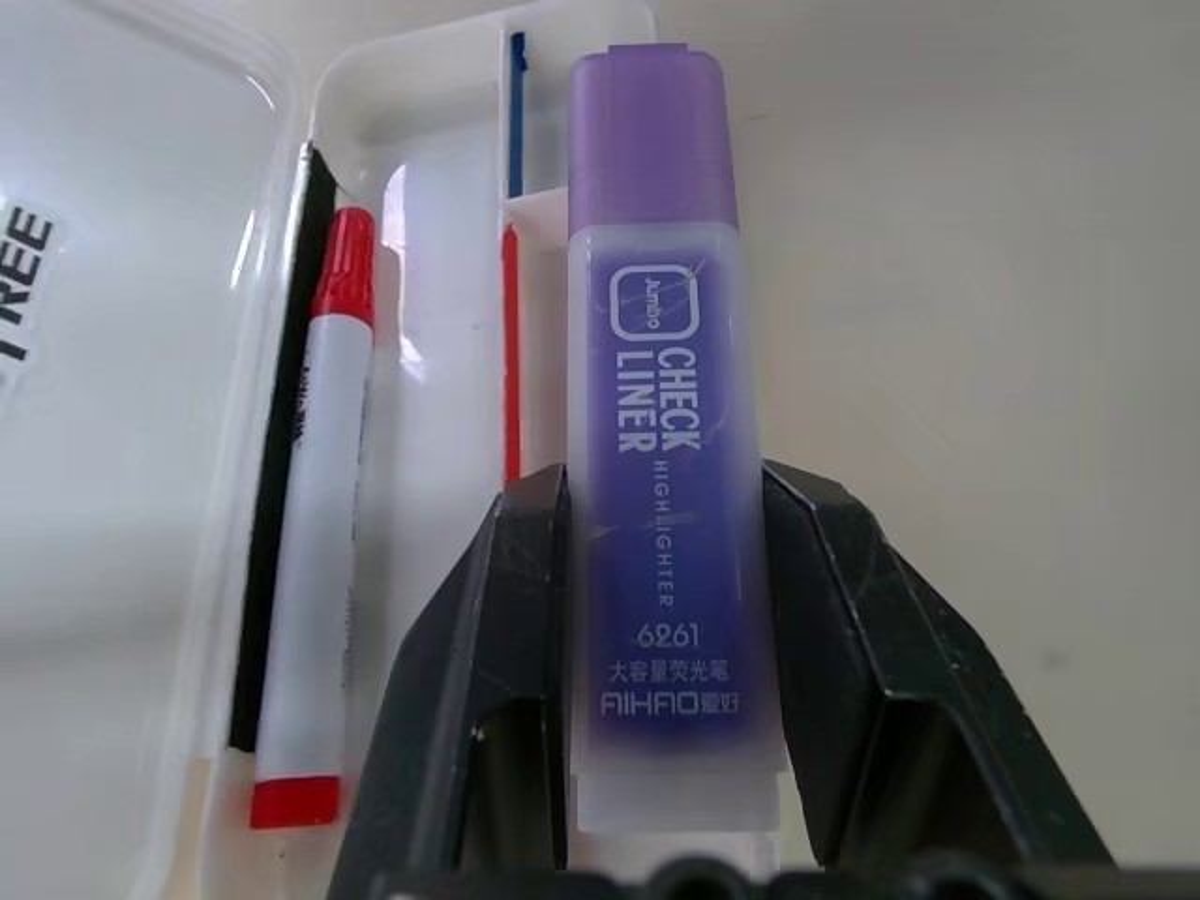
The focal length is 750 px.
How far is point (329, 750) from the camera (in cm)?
12.6
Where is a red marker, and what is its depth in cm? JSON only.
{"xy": [302, 722], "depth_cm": 12.8}
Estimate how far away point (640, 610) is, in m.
0.085
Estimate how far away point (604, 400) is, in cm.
9.5
